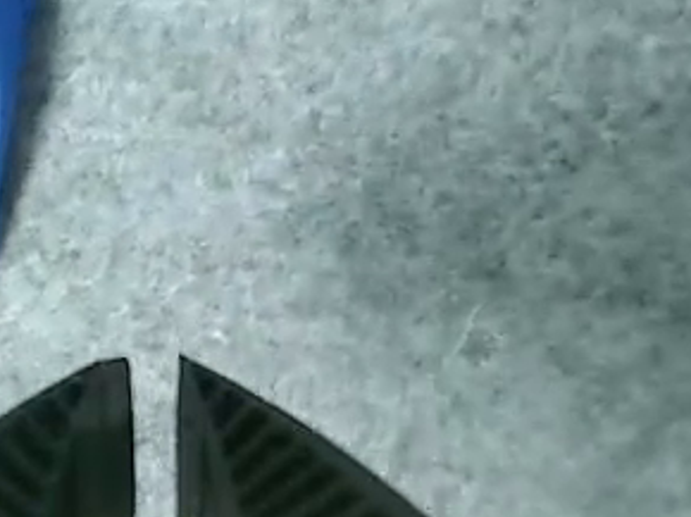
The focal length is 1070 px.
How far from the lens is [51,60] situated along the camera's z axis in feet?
0.504

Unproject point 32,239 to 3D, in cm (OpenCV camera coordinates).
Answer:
(-4.7, -0.3, 15.9)

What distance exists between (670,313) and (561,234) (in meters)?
0.018

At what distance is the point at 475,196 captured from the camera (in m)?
0.152

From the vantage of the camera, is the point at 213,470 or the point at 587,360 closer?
the point at 213,470

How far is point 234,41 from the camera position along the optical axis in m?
0.151

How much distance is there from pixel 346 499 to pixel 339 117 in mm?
63

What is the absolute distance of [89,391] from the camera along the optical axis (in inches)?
4.66

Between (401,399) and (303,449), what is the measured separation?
0.156 ft

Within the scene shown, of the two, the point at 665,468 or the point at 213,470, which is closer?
the point at 213,470

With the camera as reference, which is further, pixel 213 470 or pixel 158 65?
pixel 158 65

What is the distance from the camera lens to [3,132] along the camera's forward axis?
0.491 ft

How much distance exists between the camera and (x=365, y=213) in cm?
15.4

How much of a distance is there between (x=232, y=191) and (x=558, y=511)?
65 millimetres

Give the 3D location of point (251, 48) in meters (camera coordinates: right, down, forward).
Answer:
(-0.013, -0.030, 0.151)

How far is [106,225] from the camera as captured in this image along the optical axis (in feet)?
0.517

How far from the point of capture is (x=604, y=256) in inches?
6.00

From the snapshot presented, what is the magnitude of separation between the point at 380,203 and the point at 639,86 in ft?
0.122

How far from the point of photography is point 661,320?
15.4 cm

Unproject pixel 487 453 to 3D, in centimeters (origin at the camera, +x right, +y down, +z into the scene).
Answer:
(2.0, 2.8, 16.0)

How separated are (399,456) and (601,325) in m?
0.034
